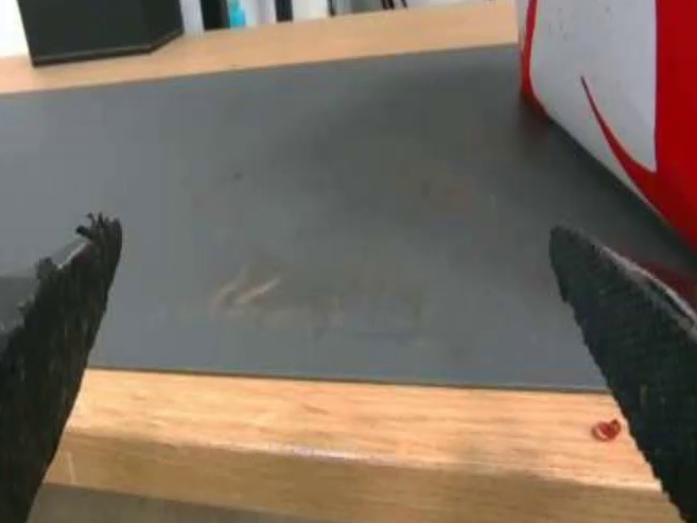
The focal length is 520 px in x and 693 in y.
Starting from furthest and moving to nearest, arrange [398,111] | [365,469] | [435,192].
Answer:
[398,111], [435,192], [365,469]

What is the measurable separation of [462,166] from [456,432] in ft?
0.553

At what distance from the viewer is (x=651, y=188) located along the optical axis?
0.223 meters

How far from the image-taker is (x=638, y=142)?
21.9 centimetres

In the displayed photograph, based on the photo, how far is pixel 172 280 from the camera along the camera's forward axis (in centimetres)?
25.4

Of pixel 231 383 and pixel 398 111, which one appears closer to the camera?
pixel 231 383

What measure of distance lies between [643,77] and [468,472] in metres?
0.131

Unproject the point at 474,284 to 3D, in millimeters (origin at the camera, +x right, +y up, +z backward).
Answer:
(55, -7, -235)

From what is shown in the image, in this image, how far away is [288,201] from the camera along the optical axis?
309 millimetres

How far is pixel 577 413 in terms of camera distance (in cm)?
18.4

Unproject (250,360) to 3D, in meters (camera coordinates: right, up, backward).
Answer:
(-0.040, -0.030, -0.209)

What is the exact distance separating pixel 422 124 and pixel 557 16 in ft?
0.429

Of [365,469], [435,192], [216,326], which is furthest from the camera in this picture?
[435,192]

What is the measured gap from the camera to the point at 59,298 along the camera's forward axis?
0.092 meters

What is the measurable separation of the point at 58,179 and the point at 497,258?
0.312m

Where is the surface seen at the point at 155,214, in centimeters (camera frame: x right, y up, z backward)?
(-12.0, 2.2, -30.9)

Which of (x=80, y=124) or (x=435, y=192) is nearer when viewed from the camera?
(x=435, y=192)

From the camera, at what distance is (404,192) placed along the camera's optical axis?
0.303 metres

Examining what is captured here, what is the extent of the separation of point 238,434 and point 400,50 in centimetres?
43.3

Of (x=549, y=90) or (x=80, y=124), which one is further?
(x=80, y=124)

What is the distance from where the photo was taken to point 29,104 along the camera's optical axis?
541 mm

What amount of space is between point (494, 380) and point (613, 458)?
0.040 meters

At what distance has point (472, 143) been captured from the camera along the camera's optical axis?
0.346 metres
